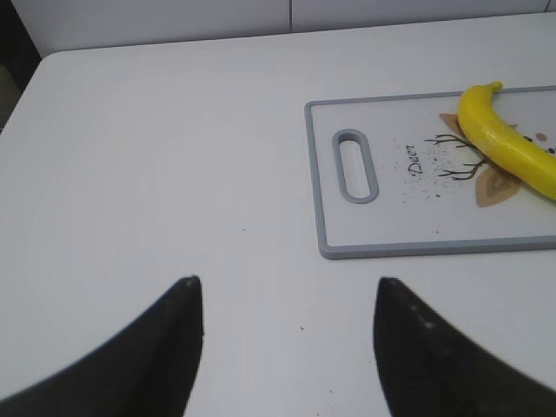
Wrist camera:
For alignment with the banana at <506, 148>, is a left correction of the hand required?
no
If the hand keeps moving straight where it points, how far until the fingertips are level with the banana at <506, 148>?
0.317 meters from the fingertips.
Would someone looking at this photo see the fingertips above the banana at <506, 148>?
No.
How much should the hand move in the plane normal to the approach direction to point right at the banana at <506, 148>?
Go 0.221 meters right and 0.033 meters down.
